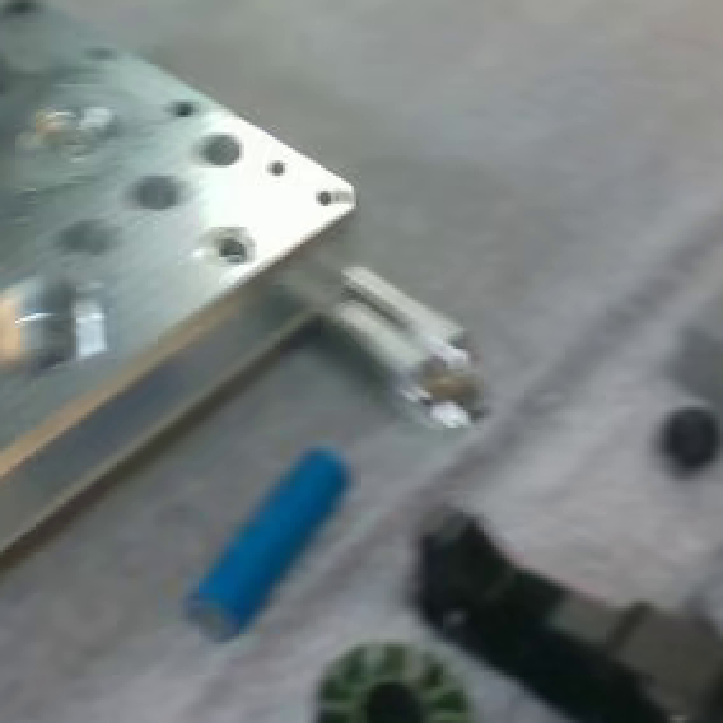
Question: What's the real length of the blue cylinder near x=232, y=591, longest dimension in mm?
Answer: 66 millimeters.

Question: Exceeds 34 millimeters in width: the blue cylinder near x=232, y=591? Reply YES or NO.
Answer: NO.

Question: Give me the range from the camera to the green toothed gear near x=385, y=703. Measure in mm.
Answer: 381 millimeters.

